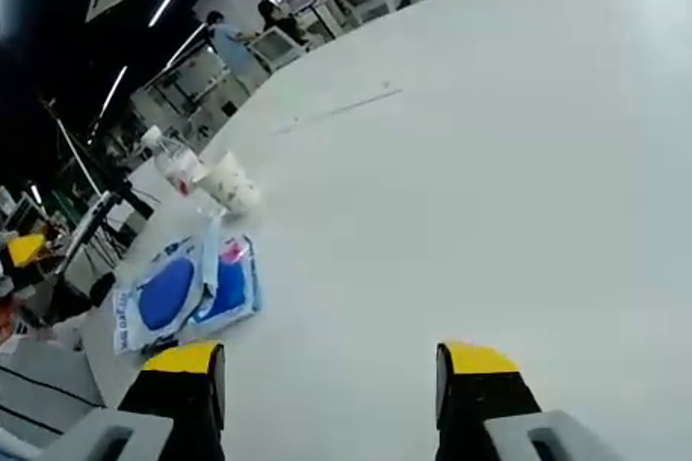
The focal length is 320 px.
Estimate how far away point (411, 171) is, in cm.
29.0
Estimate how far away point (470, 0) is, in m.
0.561
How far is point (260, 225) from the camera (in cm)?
39.0
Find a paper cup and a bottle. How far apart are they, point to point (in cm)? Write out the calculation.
Paper cup: at (227, 183), depth: about 40.9 cm
Bottle: at (177, 163), depth: about 42.8 cm
Gap across the image: about 9.0 cm
Depth gap = 42.8 - 40.9 = 1.9 cm
Distance = sqrt(gap across the image^2 + depth gap^2) = sqrt(9.0^2 + 1.9^2) = 9.2 cm
